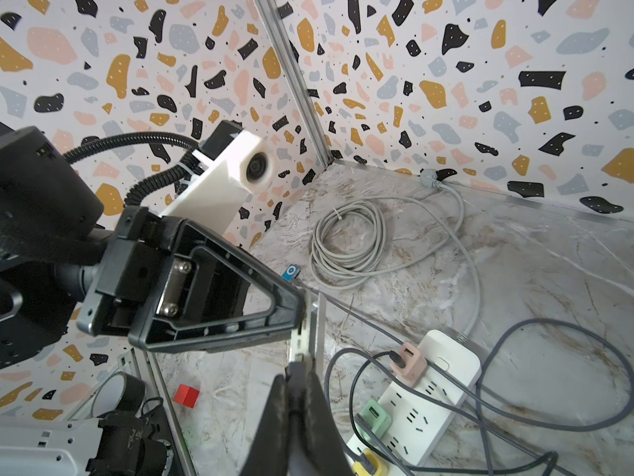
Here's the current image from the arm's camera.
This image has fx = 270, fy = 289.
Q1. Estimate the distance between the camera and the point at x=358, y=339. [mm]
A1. Maybe 477 millimetres.

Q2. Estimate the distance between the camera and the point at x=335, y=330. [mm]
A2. Maybe 502 millimetres.

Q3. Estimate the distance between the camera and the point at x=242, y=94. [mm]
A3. Maybe 661 millimetres.

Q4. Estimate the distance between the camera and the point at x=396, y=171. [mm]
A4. Maybe 726 millimetres.

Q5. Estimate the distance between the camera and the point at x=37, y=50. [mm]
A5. Maybe 415 millimetres.

